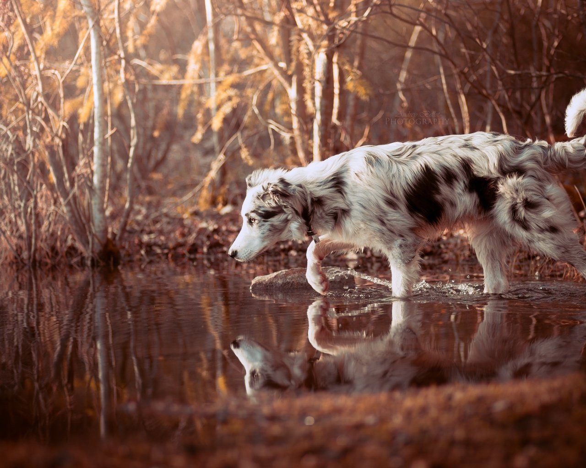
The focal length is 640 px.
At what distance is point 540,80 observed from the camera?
1108cm

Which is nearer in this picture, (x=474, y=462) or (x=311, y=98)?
(x=474, y=462)

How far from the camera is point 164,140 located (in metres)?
22.4

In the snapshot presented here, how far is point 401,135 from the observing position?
16.4 metres

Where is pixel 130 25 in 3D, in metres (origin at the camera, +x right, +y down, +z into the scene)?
(-3.03, -3.90, 11.94)

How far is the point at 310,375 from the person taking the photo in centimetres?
384

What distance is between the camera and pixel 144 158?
58.6 feet

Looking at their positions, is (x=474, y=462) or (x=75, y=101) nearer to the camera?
(x=474, y=462)

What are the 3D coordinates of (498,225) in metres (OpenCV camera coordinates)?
(1.89, -0.08, 5.87)

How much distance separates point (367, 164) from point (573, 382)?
3.22m

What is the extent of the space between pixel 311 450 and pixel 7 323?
14.1 ft

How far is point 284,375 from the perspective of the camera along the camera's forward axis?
3869mm

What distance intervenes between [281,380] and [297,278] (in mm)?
3580

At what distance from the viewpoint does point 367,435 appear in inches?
108

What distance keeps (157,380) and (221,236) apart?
8.18 meters

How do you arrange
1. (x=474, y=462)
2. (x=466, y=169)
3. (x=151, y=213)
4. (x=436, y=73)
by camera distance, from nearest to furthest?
1. (x=474, y=462)
2. (x=466, y=169)
3. (x=151, y=213)
4. (x=436, y=73)

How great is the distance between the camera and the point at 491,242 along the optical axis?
21.0 feet

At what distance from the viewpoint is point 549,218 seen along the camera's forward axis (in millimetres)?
5617

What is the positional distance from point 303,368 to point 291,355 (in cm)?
36

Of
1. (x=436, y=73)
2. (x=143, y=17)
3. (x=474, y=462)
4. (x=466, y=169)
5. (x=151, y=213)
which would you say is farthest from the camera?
(x=143, y=17)

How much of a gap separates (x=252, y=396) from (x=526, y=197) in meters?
3.39

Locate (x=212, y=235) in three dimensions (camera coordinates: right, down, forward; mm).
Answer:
(-1507, 30, 11992)

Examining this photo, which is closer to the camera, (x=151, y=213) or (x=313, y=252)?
(x=313, y=252)
